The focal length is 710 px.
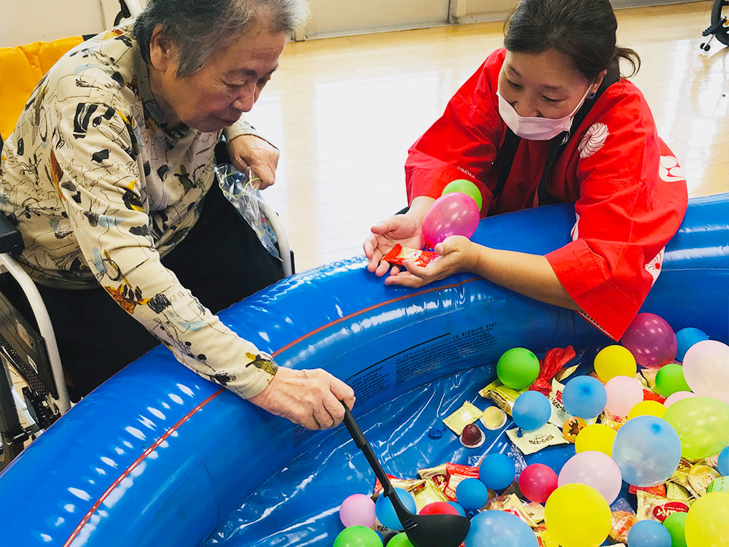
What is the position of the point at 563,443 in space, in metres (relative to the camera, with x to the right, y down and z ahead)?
(0.44, 0.38, 1.59)

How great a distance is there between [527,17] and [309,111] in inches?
98.7

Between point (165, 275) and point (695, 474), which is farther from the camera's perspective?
point (695, 474)

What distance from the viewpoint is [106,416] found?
4.20 ft

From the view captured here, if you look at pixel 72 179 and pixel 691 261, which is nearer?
pixel 72 179

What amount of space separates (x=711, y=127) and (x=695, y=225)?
2.13 metres

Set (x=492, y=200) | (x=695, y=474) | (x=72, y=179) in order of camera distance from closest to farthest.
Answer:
(x=72, y=179) → (x=695, y=474) → (x=492, y=200)

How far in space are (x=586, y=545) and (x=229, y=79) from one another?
1051 mm

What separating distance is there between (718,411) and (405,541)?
2.24 ft

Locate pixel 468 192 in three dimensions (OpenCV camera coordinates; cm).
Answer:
(25, -20, 174)

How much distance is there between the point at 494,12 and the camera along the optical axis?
16.5 feet

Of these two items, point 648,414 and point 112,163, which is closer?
point 112,163

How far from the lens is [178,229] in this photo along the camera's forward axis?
1644 millimetres

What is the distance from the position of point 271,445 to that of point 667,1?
521 cm

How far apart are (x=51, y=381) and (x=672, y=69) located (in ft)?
13.2

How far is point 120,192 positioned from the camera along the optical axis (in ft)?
3.99

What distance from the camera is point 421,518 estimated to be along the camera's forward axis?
1.28 metres

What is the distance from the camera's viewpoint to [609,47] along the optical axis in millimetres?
1381

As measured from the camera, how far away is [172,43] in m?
1.22

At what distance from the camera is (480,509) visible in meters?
1.46

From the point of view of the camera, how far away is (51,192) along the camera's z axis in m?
1.37

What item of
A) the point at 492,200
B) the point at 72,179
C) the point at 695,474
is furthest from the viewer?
the point at 492,200

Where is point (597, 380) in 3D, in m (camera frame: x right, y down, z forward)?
(0.51, 0.23, 1.56)
